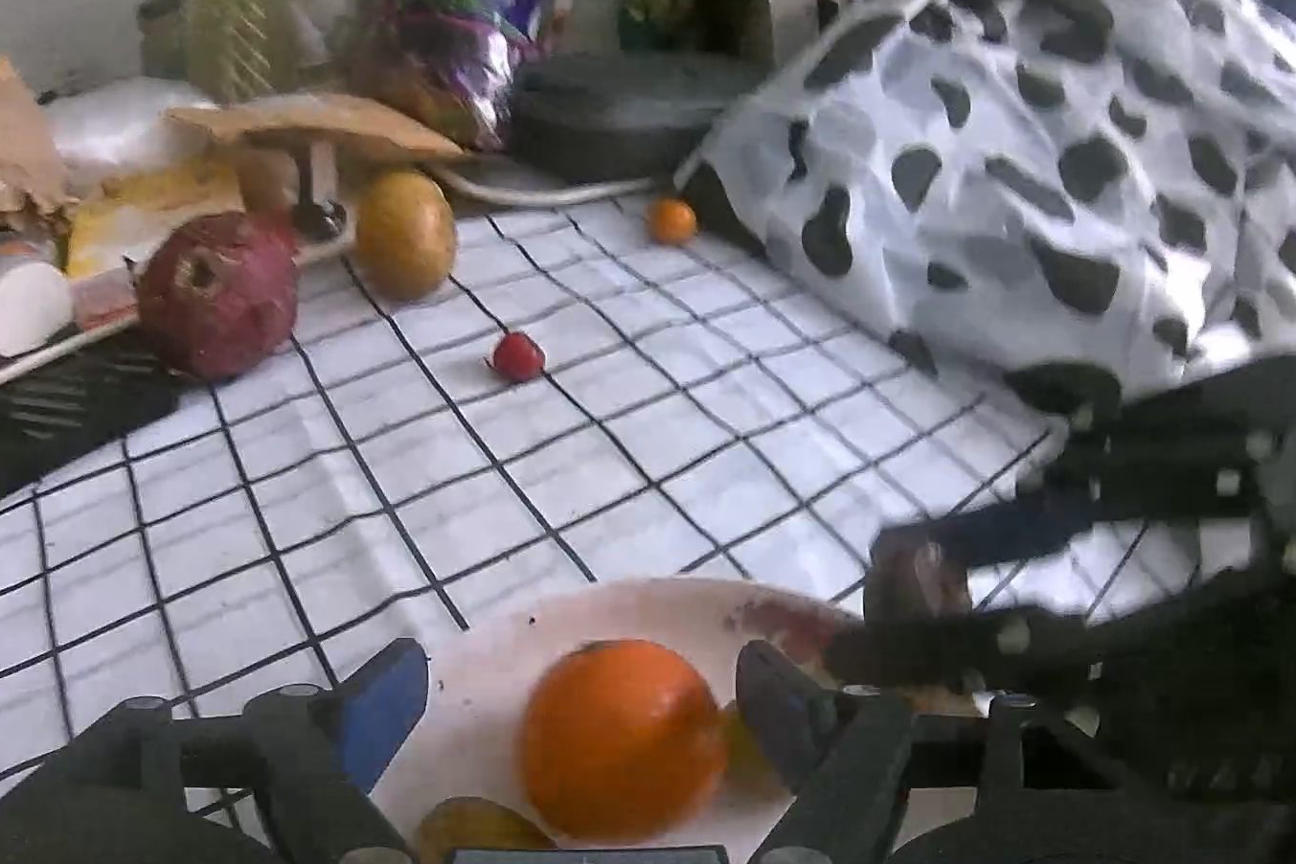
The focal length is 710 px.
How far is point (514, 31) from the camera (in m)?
0.401
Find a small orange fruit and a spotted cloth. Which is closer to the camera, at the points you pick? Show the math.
Small orange fruit: pixel (624, 732), depth ≈ 15.1 cm
Spotted cloth: pixel (1059, 161), depth ≈ 40.3 cm
Compare the depths: 15.1 < 40.3
Closer: small orange fruit
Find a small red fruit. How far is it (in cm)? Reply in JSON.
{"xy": [517, 355], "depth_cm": 30.4}
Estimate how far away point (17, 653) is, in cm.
19.0
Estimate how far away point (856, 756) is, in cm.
8.0
